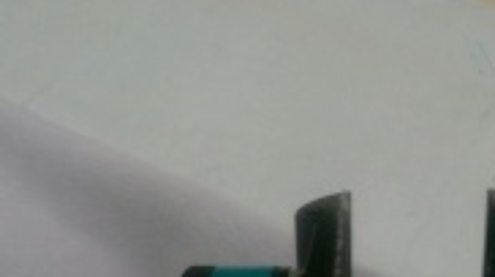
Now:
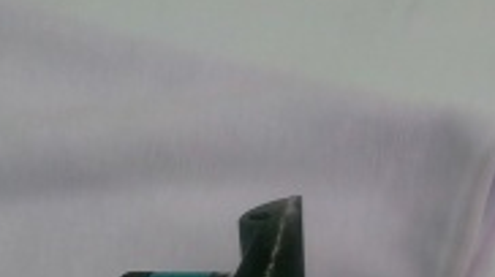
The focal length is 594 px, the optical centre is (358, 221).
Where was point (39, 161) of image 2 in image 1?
[63, 200]
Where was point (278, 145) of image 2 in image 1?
hidden
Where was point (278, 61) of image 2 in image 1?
[343, 143]
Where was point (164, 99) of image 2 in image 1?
[215, 157]
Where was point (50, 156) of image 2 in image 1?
[77, 197]
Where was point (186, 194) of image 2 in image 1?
out of view
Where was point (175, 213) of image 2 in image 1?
out of view
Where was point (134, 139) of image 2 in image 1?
[177, 200]
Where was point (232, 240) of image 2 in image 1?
out of view
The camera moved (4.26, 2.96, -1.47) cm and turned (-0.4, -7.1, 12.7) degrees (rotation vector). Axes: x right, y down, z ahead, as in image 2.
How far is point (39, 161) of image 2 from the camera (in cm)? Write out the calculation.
In image 1: (63, 200)
Lens distortion: small
With the camera's turn undone = (63, 200) rotated by (0.4, 7.1, -12.7) degrees = (151, 251)
Disparity in x = 151 - 39 = 112 px
Pixels from centre = 151 - 358 = -207 px
Depth = (focal length * move right - pixels from centre * move ahead) / disparity = (594 * 4.26 - (-207) * (-1.47)) / 112 = (2530.44 - 304.29) / 112 = 2226.15 / 112 = 19.9 cm
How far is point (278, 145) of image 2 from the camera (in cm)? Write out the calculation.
In image 1: hidden, so can't triangulate
Estimated depth ≈ 19.1 cm
